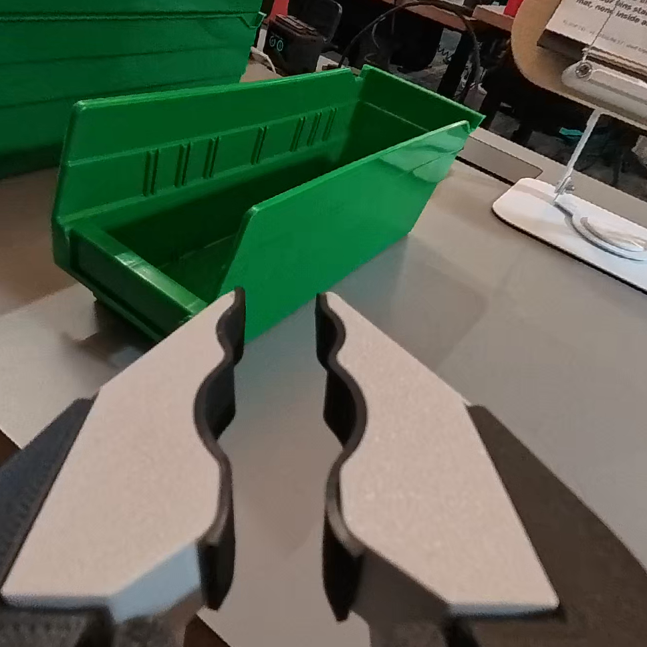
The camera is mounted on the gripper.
Which one's nearer, the point at x=194, y=146 or the point at x=473, y=430?
a: the point at x=194, y=146 b: the point at x=473, y=430
b
Tell me the distance from the viewpoint to the tabletop seen at x=614, y=465.
a: 11.0 centimeters b: 31.1 centimeters c: 22.0 centimeters d: 15.5 centimeters
b
How long would a straight line from the point at x=473, y=430 to the tabletop seen at x=614, y=465 be?
a: 26.7 centimeters b: 38.9 centimeters c: 18.3 centimeters
a
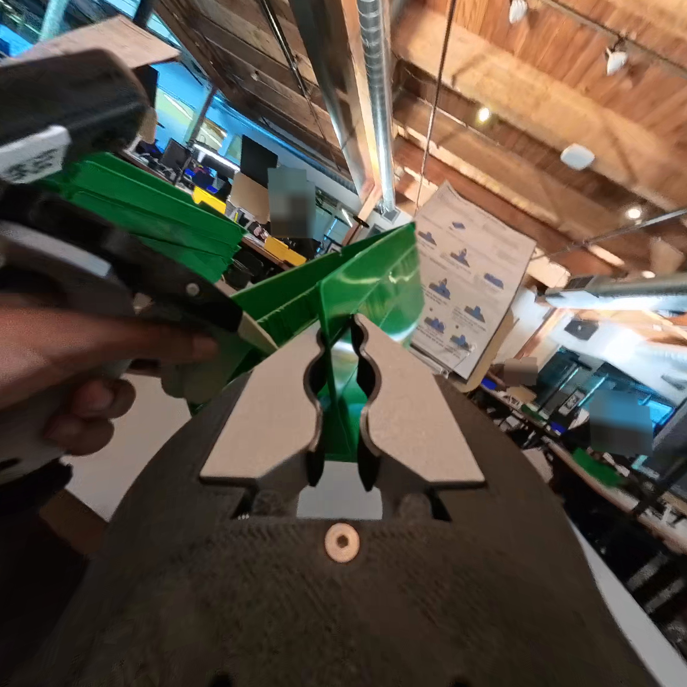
Which one's nearer, the instruction board seen at x=472, y=282 or the point at x=295, y=319?
a: the instruction board seen at x=472, y=282 b: the point at x=295, y=319
b
Tell me the distance from the viewpoint to the point at x=681, y=285.
a: 1241.1 centimeters b: 613.2 centimeters c: 303.0 centimeters d: 2512.2 centimeters
c
How long would a straight line from the point at x=295, y=319 to the instruction board seen at x=472, y=282 be?
a: 50.3 centimeters b: 25.8 centimeters
a
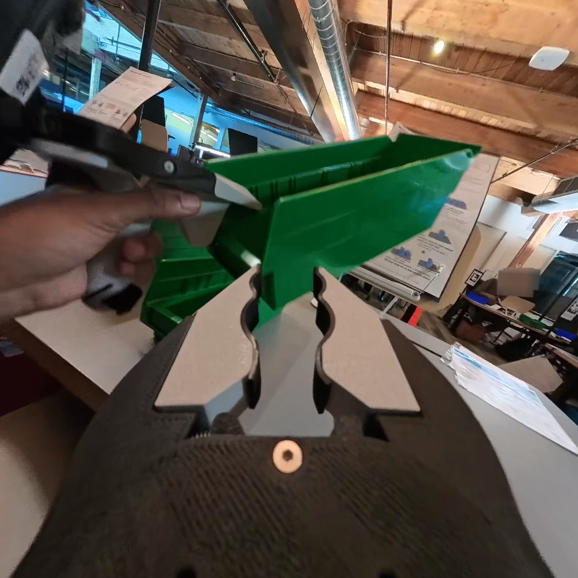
Which one's nearer, the point at x=202, y=355 or the point at x=469, y=79?
a: the point at x=469, y=79 b: the point at x=202, y=355
b
Tell me the distance from the viewpoint to the lifted bin seen at x=344, y=212.
a: 9.7 centimeters b: 17.6 centimeters
b
How long would a straight line from the plastic-sleeved sheet seen at x=500, y=391 to the lifted bin seen at x=344, y=212 be?
a: 126.0 centimeters b: 70.2 centimeters
b
